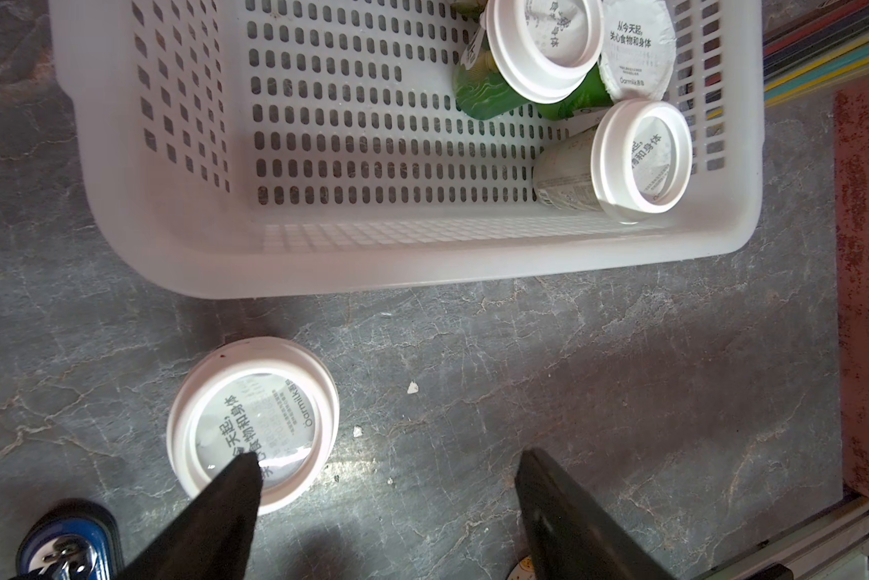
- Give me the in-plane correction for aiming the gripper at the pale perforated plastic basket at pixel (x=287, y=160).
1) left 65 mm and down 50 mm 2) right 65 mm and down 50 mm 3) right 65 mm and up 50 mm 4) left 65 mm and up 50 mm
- 4
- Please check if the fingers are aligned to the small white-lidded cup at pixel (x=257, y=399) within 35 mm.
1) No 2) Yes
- 1
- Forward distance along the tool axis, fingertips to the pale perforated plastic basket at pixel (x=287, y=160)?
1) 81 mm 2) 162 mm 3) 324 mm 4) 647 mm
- 2
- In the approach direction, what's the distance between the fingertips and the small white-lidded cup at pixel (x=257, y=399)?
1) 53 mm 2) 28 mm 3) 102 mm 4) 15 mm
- 1
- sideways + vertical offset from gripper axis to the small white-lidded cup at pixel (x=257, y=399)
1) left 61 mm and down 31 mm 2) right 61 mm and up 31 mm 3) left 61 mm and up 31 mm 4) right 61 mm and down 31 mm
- 1
